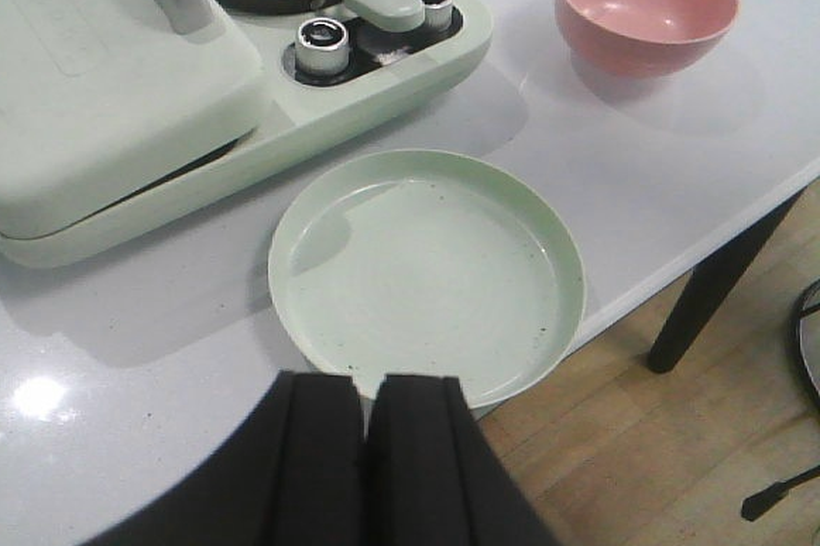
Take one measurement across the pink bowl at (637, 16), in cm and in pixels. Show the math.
Physical size ≈ 13.1 cm
Edge pixels: (556, 18), (733, 18)
Size in pixels = 733 - 556 = 177 px
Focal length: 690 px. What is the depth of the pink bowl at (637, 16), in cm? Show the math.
Depth = focal length * physical size / size in pixels = 690 * 13.1 / 177 = 51.1 cm
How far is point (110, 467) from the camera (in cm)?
35.0
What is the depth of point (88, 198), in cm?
35.3
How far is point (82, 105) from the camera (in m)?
0.355
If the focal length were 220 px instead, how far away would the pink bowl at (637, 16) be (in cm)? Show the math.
Depth = focal length * physical size / size in pixels = 220 * 13.1 / 177 = 16.3 cm
